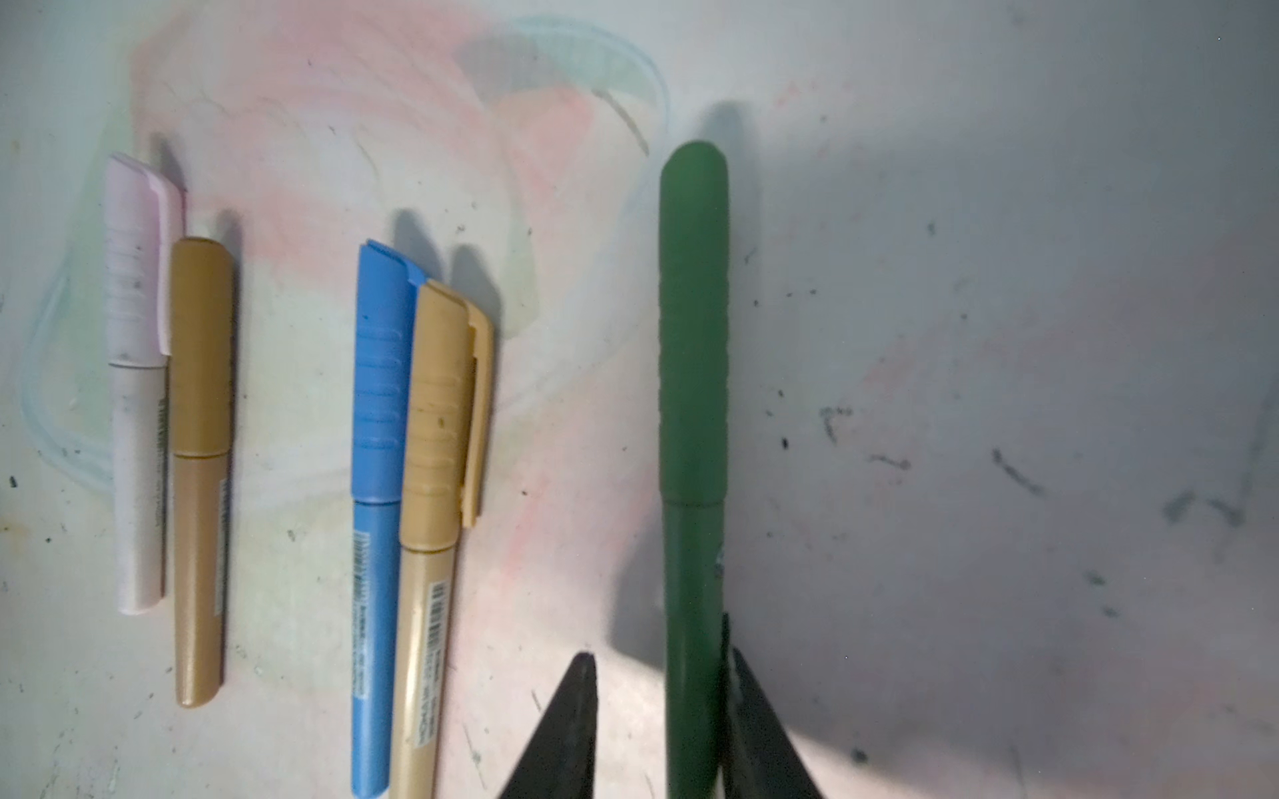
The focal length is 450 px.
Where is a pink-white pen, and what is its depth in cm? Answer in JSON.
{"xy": [137, 388], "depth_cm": 14.2}
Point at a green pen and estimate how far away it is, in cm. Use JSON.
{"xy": [695, 388], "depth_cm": 8.4}
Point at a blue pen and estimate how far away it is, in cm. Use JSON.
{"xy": [376, 513], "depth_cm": 11.0}
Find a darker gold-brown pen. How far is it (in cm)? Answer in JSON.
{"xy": [198, 471], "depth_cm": 13.4}
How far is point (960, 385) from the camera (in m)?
0.080
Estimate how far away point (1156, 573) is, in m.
0.074
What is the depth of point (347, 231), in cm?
12.0
